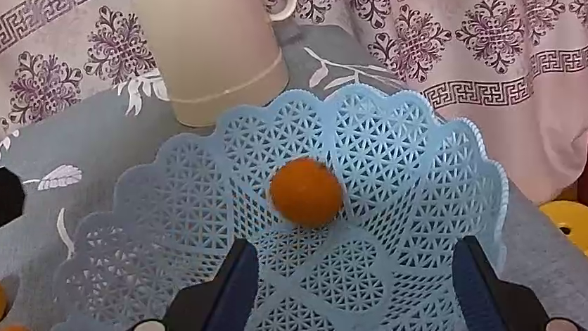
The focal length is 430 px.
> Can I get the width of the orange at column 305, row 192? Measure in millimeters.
Approximately 37 millimeters.
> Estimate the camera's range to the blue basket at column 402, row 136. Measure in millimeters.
Approximately 236 millimeters.
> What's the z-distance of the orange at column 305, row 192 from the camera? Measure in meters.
Approximately 0.226 meters.
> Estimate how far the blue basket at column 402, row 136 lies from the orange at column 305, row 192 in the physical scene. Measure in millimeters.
Approximately 61 millimeters.
